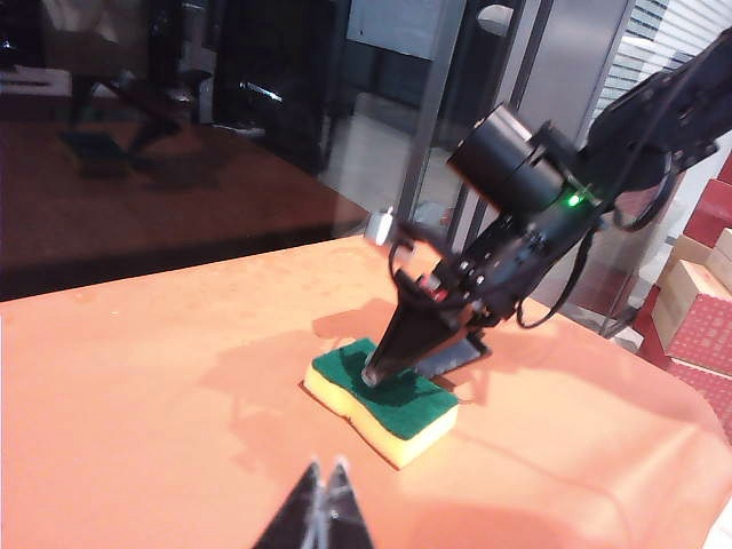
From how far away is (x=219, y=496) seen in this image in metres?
0.318

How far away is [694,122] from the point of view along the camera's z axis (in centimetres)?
31.8

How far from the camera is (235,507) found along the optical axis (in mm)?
314

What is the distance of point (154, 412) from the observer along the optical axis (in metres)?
0.367

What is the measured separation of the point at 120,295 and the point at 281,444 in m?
0.229

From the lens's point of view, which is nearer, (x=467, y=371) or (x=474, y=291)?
(x=474, y=291)

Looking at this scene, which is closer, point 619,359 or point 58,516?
point 58,516

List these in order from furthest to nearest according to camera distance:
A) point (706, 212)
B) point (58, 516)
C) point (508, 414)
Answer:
point (706, 212) > point (508, 414) > point (58, 516)

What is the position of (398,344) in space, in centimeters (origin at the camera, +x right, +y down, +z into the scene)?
(1.6, 4.9, 36.7)

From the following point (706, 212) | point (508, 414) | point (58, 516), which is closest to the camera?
point (58, 516)

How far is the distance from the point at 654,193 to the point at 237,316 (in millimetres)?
360

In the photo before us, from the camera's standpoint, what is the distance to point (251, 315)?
1.636 feet

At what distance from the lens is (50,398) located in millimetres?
358

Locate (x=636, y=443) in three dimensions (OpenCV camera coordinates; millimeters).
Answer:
(224, 144, 449)

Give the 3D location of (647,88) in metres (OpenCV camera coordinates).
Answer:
(0.172, -0.119, 0.331)

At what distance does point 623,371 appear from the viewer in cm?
55.2

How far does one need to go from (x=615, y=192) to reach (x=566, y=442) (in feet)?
0.696

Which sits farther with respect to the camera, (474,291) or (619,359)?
(619,359)

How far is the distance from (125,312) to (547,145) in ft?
1.229

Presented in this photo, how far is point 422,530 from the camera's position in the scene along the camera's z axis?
0.326m

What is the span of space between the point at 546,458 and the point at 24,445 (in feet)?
1.191

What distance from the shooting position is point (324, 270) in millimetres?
614

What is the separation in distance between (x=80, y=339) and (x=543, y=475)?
376 millimetres
